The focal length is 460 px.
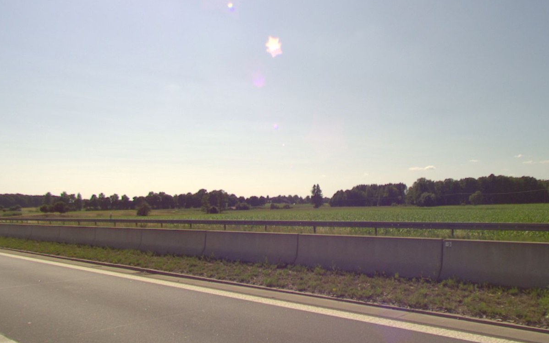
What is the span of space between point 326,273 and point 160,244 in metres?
6.94

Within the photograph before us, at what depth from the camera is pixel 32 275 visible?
1150 cm

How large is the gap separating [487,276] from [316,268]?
3.57m

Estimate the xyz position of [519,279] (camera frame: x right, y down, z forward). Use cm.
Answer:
(386, 164, 684)

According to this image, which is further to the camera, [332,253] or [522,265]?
[332,253]

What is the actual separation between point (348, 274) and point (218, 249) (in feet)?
14.9

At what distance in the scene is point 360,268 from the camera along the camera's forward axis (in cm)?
895

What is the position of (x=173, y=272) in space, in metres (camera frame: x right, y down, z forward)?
(-2.53, 2.47, 11.55)

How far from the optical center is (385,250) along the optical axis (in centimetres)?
868

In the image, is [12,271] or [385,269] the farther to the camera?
[12,271]

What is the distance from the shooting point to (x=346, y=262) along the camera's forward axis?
929 centimetres

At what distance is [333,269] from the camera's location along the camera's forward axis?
30.6 ft

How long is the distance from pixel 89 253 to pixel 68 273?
4376 millimetres

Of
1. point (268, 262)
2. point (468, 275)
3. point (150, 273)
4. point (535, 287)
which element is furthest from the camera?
point (150, 273)

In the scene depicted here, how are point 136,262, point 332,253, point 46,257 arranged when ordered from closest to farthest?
1. point 332,253
2. point 136,262
3. point 46,257

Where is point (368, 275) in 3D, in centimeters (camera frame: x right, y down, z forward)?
(181, 195, 859)

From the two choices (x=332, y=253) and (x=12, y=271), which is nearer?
(x=332, y=253)

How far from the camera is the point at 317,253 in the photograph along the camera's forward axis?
9895 mm

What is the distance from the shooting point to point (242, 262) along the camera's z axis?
37.1ft

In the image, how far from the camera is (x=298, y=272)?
9685mm

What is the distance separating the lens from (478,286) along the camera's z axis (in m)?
7.11

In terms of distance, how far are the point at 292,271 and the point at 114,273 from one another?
4.81 meters

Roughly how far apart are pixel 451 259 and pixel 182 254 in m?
8.06
